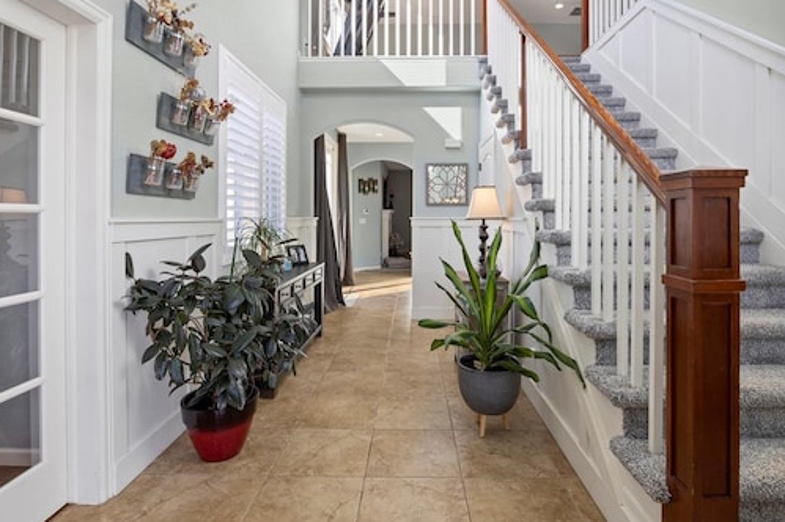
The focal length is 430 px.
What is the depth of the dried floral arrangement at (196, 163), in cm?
222.9
